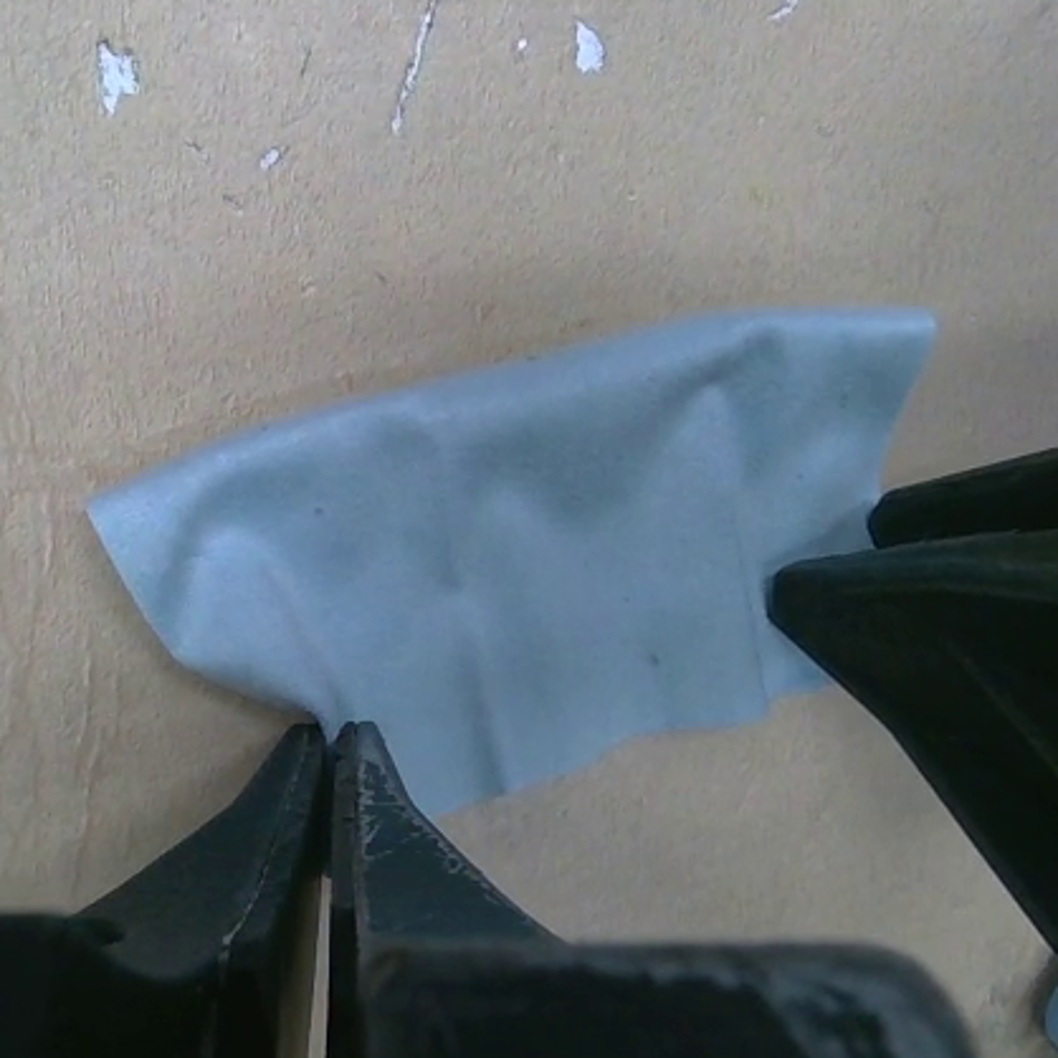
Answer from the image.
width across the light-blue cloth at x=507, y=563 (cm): 7
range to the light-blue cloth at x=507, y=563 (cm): 16
